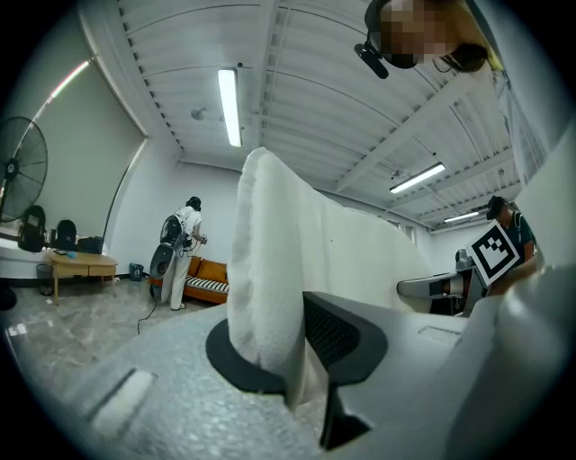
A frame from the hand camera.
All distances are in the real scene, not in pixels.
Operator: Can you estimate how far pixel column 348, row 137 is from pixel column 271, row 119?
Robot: Straight line: 3.9 feet.
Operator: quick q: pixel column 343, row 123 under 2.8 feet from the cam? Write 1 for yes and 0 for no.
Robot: 0
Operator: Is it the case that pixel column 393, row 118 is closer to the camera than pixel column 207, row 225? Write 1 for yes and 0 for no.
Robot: 1
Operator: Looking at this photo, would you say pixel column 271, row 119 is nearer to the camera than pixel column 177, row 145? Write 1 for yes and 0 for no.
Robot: 1
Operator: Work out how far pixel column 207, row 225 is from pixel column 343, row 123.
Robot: It's about 9.8 feet.
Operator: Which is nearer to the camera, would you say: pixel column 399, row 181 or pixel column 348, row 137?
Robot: Going with pixel column 348, row 137.
